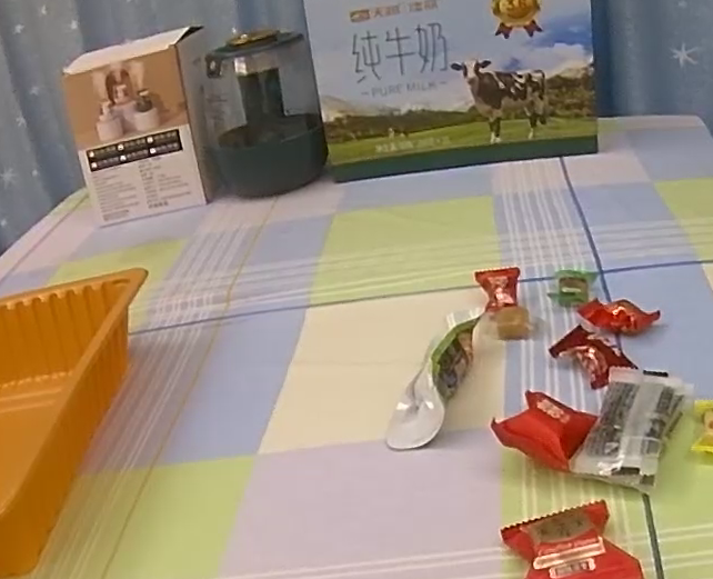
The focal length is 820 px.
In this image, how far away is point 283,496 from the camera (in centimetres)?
45.1

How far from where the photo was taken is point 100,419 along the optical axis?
1.810 feet

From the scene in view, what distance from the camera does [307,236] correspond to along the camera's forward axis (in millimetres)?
763

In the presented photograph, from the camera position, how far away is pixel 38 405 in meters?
0.604

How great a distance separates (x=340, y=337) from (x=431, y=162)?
1.056 feet

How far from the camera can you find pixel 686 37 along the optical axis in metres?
0.926

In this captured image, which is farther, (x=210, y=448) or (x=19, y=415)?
(x=19, y=415)

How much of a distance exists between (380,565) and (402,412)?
11.8 cm

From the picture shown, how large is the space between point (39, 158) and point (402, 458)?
1281mm

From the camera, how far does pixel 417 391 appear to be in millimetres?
491

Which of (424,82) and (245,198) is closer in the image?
(424,82)

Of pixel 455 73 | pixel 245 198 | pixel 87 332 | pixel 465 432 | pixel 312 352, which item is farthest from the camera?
pixel 245 198

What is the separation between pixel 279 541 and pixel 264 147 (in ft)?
1.717

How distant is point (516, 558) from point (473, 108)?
0.554m

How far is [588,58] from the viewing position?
0.789m

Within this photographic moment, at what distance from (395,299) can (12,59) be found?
44.92 inches

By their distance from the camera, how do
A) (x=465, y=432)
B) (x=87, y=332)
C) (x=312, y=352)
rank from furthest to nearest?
(x=87, y=332)
(x=312, y=352)
(x=465, y=432)

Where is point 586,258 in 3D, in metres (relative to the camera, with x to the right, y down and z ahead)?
(0.174, -0.026, 0.622)

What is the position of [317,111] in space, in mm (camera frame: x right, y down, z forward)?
(-47, -188, 869)

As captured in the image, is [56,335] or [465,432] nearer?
[465,432]

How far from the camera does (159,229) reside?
0.873 m

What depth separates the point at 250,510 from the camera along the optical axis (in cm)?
44.6

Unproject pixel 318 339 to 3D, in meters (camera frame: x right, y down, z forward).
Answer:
(-0.027, 0.035, 0.593)
